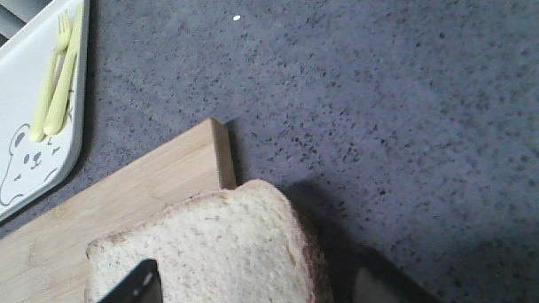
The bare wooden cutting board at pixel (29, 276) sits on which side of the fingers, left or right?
left
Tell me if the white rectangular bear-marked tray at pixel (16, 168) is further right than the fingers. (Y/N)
N
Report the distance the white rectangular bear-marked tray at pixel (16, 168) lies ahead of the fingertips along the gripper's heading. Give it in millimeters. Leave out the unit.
296
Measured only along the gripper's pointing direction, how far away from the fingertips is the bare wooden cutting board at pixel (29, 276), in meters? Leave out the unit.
0.166
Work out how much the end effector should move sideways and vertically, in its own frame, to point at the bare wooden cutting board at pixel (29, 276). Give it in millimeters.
163 to the left and 112 down
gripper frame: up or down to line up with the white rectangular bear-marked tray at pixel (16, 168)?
down
